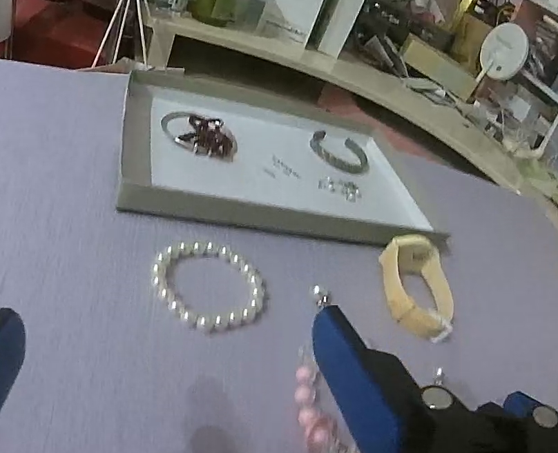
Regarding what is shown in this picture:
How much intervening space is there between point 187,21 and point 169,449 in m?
0.706

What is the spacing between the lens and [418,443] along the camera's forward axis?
72 mm

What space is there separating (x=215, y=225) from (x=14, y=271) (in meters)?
0.142

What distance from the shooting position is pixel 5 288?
0.633 ft

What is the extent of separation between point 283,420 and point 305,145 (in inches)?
12.09

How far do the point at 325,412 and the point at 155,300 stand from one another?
0.118 metres

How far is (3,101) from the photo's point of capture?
310 mm

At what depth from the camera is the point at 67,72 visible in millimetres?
386

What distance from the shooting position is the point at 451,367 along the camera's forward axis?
293 millimetres

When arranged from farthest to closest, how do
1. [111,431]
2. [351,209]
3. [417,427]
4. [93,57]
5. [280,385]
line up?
[93,57] > [351,209] > [280,385] > [111,431] > [417,427]

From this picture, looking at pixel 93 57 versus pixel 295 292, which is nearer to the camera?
pixel 295 292

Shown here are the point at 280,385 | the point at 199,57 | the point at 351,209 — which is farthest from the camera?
the point at 199,57

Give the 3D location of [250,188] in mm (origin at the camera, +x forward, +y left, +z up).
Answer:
(351, 24, 31)

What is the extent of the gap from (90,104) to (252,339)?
266mm

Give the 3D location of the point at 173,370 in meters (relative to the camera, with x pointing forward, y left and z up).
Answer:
(0.206, 0.052, -0.075)

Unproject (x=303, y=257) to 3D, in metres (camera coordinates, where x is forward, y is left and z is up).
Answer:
(0.315, -0.019, -0.023)

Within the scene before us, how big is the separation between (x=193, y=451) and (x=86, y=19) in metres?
0.802

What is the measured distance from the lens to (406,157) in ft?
1.805

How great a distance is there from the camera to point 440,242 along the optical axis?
1.245ft

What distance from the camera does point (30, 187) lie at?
25.3cm

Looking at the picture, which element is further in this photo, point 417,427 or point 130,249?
point 130,249

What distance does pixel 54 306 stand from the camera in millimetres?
200

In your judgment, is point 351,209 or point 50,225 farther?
point 351,209
